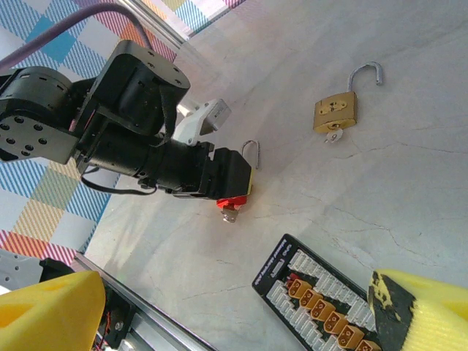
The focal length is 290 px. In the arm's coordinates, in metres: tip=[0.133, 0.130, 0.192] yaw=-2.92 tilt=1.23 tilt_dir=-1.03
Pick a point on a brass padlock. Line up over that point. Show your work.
Brass padlock: pixel (335, 111)
Going straight down, the gripper lands at: (408, 342)
Gap right in the picture ≈ 0.007 m, ignoring height (the point only appears left of the landing spot because of the viewpoint)
Gap up in the picture ≈ 0.226 m
Picture right, in the arm's axes = (cos(yaw), sin(yaw)) = (cos(-2.92), sin(-2.92)) = (-0.976, -0.220)
Picture up, in the arm's axes = (-sin(yaw), cos(yaw)) = (0.220, -0.976)
Move = gap right * picture right + gap up * picture up = 0.007 * (-0.976, -0.220) + 0.226 * (0.220, -0.976) = (0.043, -0.222) m
Goal = tip + move = (0.133, 0.130) + (0.043, -0.222) = (0.176, -0.092) m
Distance to move = sqrt(0.043^2 + (-0.222)^2) = 0.226 m
Already lined up (within 0.02 m)? 0.226 >= 0.02, so no
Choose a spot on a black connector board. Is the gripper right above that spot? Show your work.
Black connector board: pixel (293, 262)
Going straight down, the gripper lands at: (408, 342)
Gap right in the picture ≈ -0.074 m
Gap up in the picture ≈ 0.072 m
Picture right, in the arm's axes = (cos(yaw), sin(yaw)) = (cos(-2.92), sin(-2.92)) = (-0.976, -0.220)
Picture up, in the arm's axes = (-sin(yaw), cos(yaw)) = (0.220, -0.976)
Move = gap right * picture right + gap up * picture up = -0.074 * (-0.976, -0.220) + 0.072 * (0.220, -0.976) = (0.088, -0.054) m
Goal = tip + move = (0.133, 0.130) + (0.088, -0.054) = (0.221, 0.076) m
Distance to move = sqrt(0.088^2 + (-0.054)^2) = 0.103 m
Lined up (within 0.02 m)? 0.103 >= 0.02, so no
